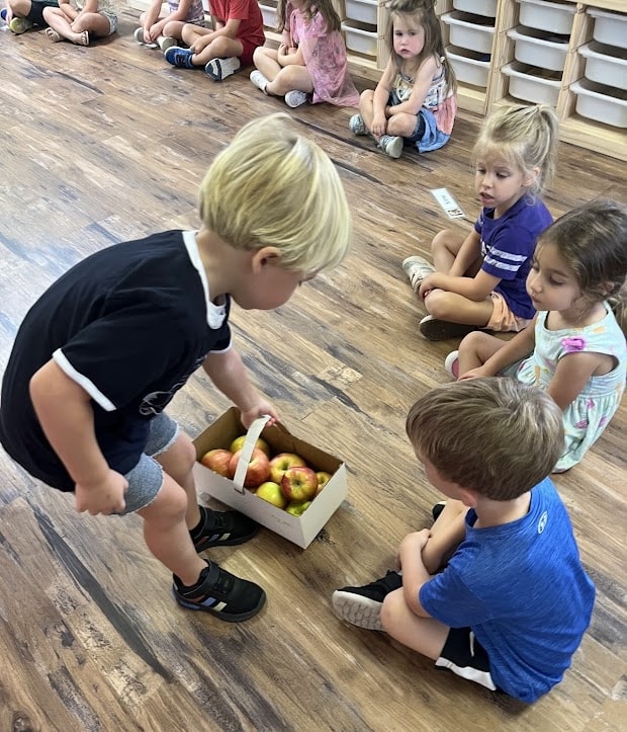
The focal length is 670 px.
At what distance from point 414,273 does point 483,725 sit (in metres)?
1.29

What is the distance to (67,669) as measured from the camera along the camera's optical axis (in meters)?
1.29

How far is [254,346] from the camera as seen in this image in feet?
6.41

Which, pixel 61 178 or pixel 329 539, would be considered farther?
pixel 61 178

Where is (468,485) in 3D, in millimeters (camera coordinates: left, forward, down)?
(-230, 994, 177)

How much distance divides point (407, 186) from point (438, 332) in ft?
2.84

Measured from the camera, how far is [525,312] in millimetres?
1890

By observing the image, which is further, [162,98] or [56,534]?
[162,98]

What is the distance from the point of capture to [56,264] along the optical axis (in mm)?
2281

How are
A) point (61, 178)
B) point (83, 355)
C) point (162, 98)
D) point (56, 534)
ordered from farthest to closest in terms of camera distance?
point (162, 98), point (61, 178), point (56, 534), point (83, 355)

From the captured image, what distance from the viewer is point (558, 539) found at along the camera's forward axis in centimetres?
109

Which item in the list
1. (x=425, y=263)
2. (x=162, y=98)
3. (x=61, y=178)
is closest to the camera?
(x=425, y=263)

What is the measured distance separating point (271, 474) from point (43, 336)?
2.14 ft

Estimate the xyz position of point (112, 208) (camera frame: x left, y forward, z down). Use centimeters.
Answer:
(76, 255, -60)

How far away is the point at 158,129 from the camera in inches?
120

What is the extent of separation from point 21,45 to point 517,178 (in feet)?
11.8

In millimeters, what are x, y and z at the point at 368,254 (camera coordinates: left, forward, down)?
(-185, 2256, -374)

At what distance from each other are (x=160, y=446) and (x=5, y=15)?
4.31 metres

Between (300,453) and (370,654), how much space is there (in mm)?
433

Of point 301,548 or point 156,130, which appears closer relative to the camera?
point 301,548

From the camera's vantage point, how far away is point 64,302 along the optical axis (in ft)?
2.99

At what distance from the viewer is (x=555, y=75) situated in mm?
2883

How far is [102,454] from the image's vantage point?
95 centimetres
